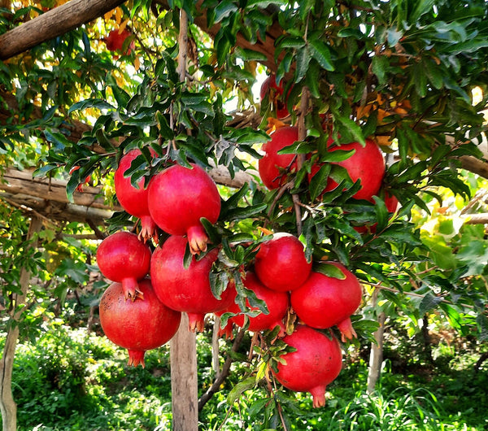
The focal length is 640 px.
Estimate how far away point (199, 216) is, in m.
0.82
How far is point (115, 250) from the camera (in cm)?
88.0
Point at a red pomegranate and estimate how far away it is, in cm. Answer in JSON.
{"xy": [187, 281], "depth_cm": 82.6}
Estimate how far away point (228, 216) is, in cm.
86.1
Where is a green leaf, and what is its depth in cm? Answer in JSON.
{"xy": [90, 104], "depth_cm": 92.0}
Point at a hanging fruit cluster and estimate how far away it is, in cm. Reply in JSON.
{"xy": [197, 258], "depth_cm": 82.7}
